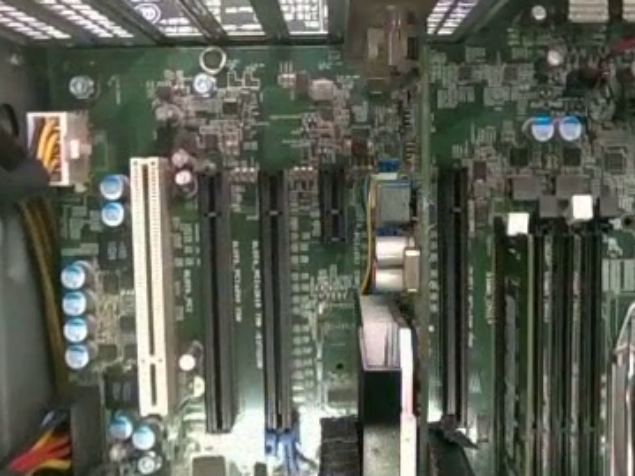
The z-distance from the camera to the spot at pixel column 612, row 401 is 9.5in.
The z-distance from the camera to the spot at pixel column 16, row 14 is 7.6in.
The z-distance from the camera to the spot at pixel column 2, row 371 is 8.6in.
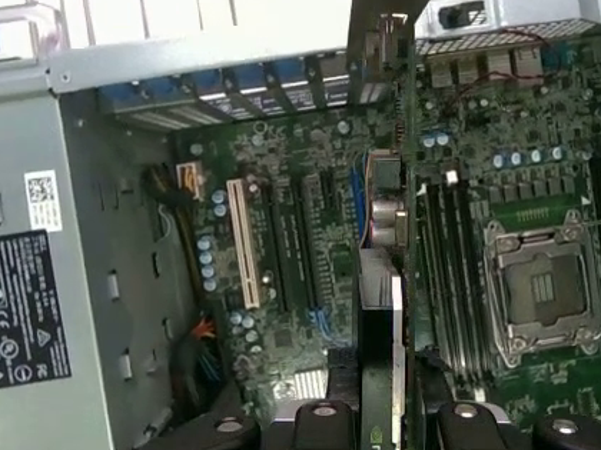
The z-distance from the camera to the spot at pixel column 33, row 140 is 9.7in.
The z-distance from the camera to the spot at pixel column 65, row 319 is 9.9in.
The z-distance from the camera to the spot at pixel column 35, row 129 is 9.7in.
